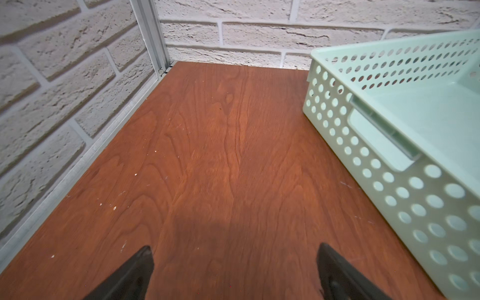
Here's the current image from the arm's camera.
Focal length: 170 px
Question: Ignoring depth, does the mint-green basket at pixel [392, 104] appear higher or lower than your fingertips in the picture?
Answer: Higher.

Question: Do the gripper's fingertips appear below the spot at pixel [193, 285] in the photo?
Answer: No.

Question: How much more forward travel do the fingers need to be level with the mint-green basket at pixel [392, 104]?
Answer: Roughly 212 mm.

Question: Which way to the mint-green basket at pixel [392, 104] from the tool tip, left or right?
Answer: Right.

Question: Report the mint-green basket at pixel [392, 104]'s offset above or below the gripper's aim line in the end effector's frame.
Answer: Up by 31 mm.

